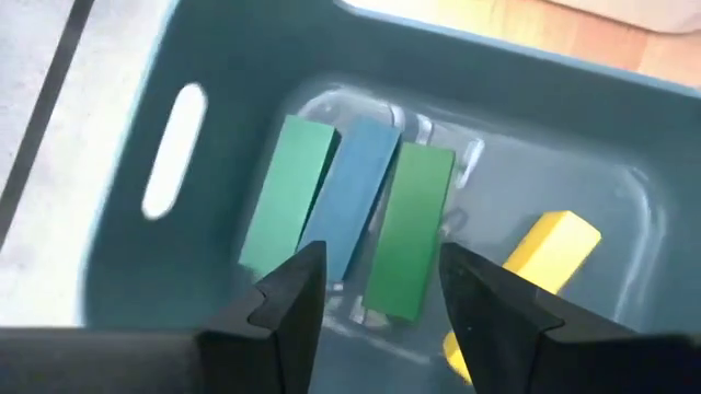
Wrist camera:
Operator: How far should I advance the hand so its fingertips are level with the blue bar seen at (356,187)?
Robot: Around 6.1 cm
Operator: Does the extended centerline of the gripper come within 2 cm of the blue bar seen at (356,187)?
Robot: Yes
